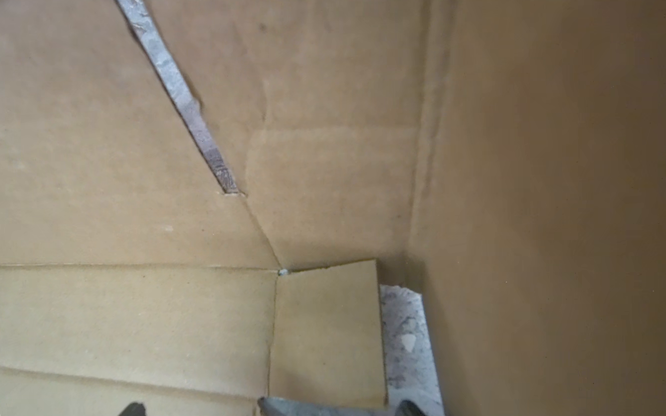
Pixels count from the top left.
straight-line distance the surface at x=336, y=268 to the surface at x=120, y=40 ... 9.8 cm
nearest pick (the surface at x=324, y=369, the surface at x=158, y=68) ... The surface at x=158, y=68
3D distance between the surface at x=142, y=318 and the surface at x=158, y=68 ... 12.0 cm
depth to the surface at x=120, y=40 ... 6.3 cm
range the surface at x=201, y=373 to the surface at x=324, y=369 ... 5.6 cm
depth of the surface at x=336, y=268 ... 13.1 cm
the surface at x=197, y=384 depth ... 13.1 cm
the surface at x=201, y=373 camera distance ... 13.3 cm
